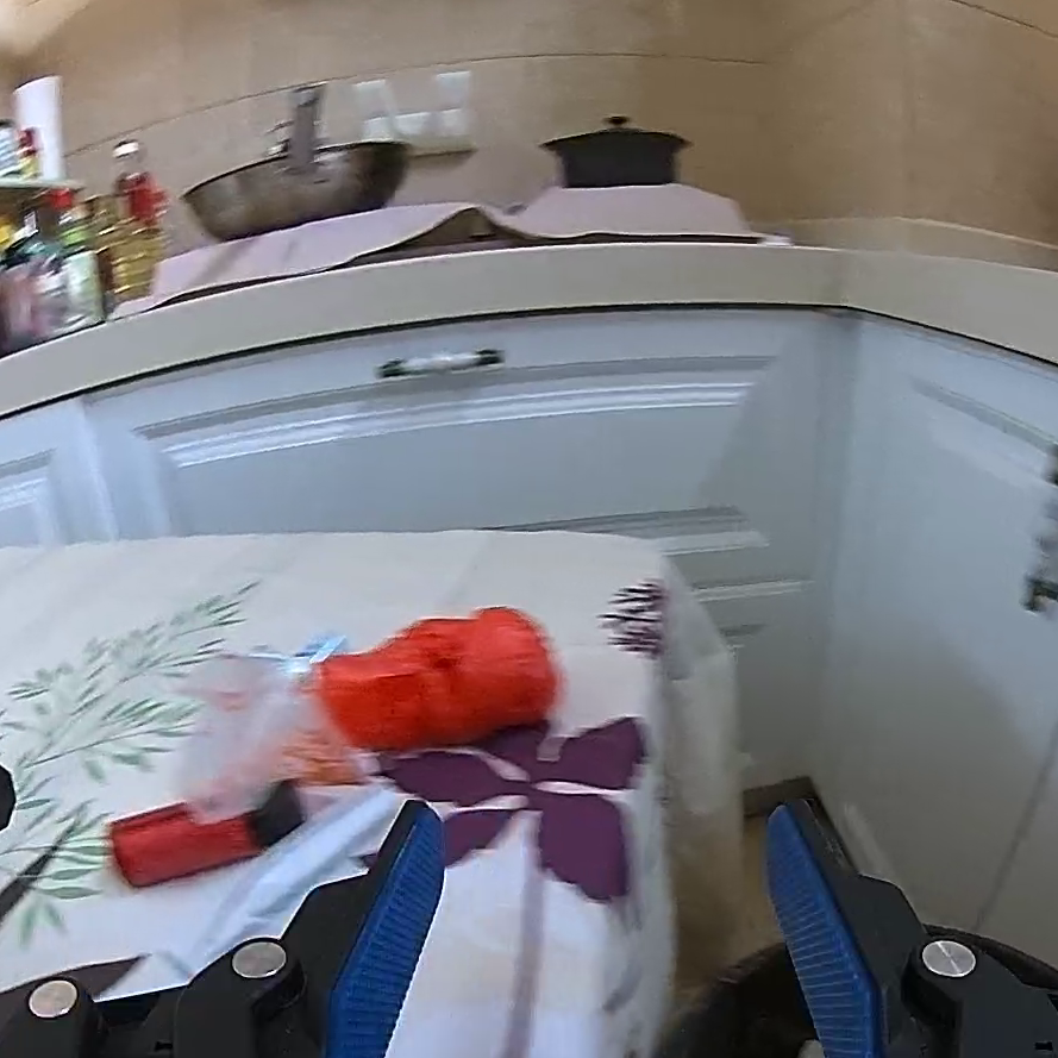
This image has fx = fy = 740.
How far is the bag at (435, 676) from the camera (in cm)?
26.8
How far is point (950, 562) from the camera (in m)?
0.59
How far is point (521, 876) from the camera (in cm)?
21.2
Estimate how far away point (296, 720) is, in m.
0.21
